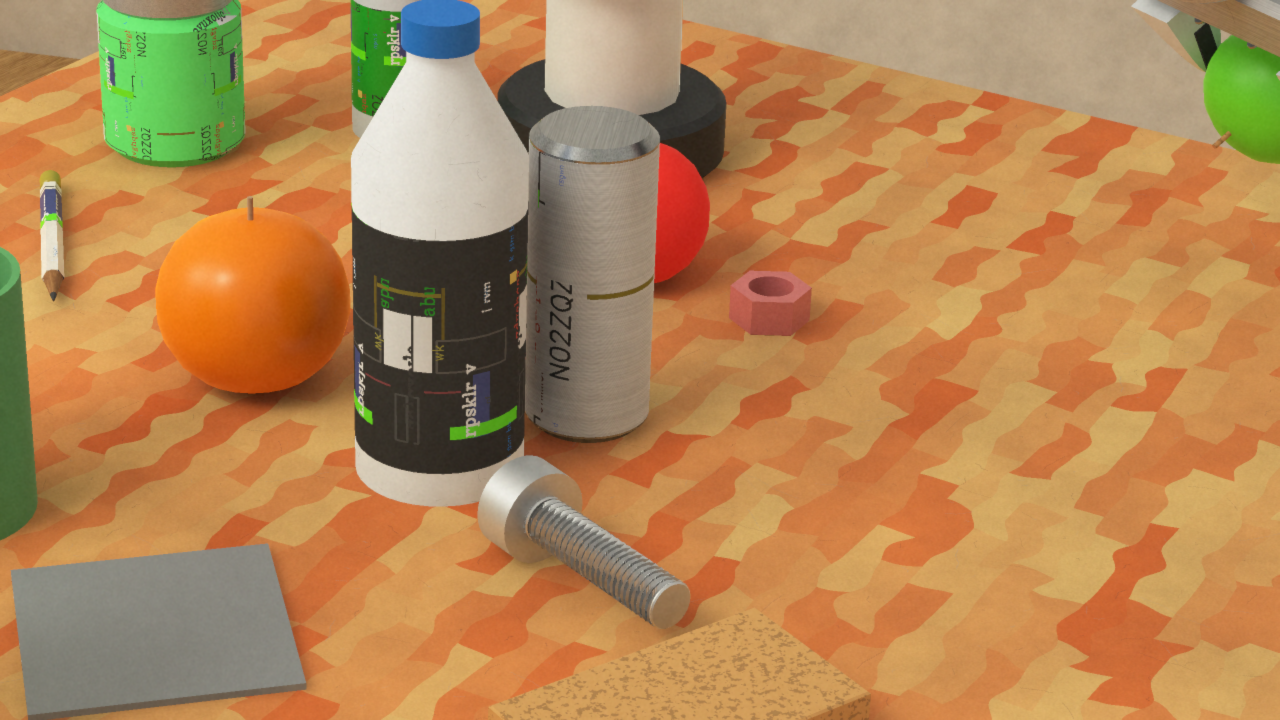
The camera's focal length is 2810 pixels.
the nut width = 3.6 cm
